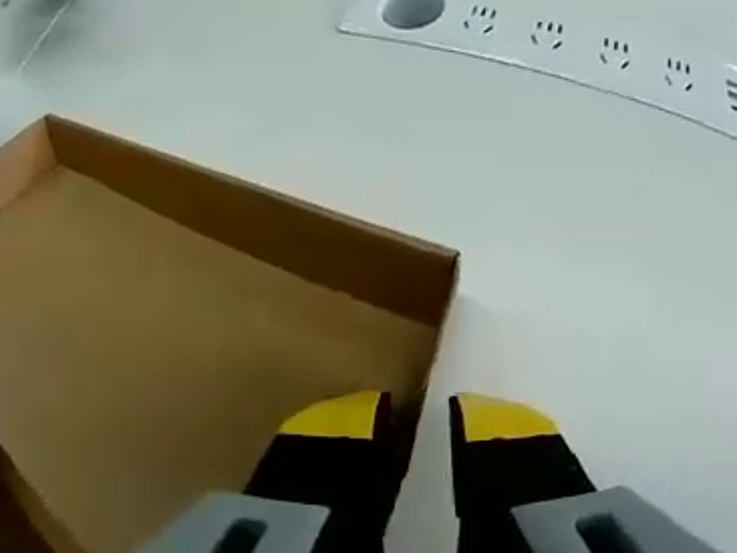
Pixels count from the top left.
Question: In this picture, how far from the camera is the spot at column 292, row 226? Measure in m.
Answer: 0.158 m

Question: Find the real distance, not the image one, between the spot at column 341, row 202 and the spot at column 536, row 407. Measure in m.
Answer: 0.132 m

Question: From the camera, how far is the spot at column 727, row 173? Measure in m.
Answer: 0.160 m

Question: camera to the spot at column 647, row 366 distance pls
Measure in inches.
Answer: 6.1 in

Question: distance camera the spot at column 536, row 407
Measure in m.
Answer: 0.165 m

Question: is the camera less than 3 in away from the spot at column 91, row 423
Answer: no

